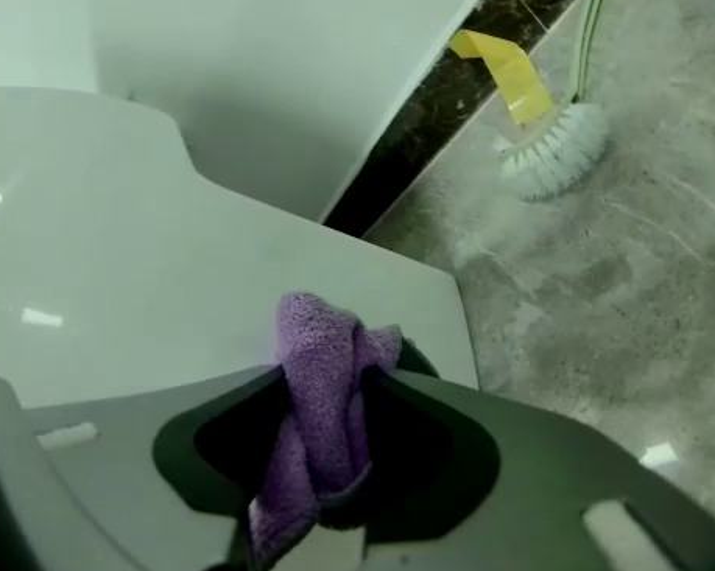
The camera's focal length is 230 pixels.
| camera depth of the bunched purple cloth at 318,400 | 8.5 centimeters |
| the spot at pixel 256,192 / the bunched purple cloth at 318,400 distance | 39.7 centimeters |
| the spot at pixel 190,349 distance to camera | 10.0 centimeters |
| distance between the spot at pixel 483,260 and the spot at pixel 203,67 | 40.4 centimeters |
| the spot at pixel 444,391 range from camera | 7.4 centimeters |
| d(the spot at pixel 500,227, the spot at pixel 444,391) | 22.0 centimeters |
| the spot at pixel 483,260 depth (from camera) | 24.6 centimeters |
| the spot at pixel 256,192 distance to camera | 37.8 centimeters |
